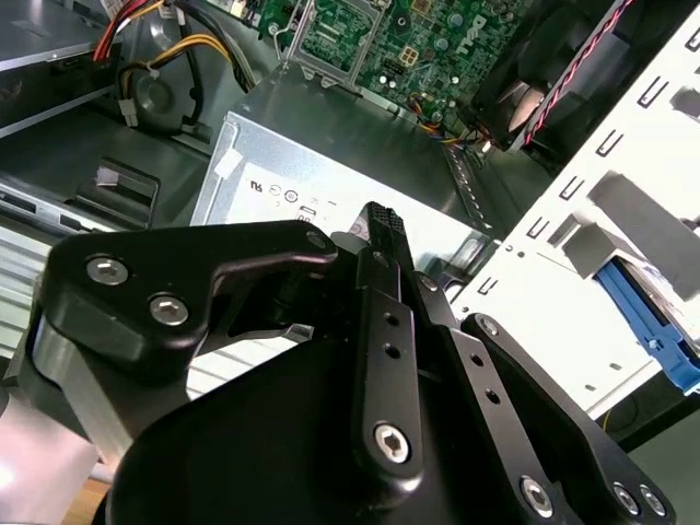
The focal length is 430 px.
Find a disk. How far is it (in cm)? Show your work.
Position in the image: (648, 322)
Endpoints: (636, 337), (664, 314)
Apparent span = √((664 - 636)² + (337 - 314)²) = 36 px
Real span ≈ 2.4 cm
Distance = focal length · real span / apparent span = 430 · 2.4 / 36 = 28.7 cm
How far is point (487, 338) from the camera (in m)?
0.11
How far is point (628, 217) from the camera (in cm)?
32.5
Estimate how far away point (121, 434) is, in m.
0.06
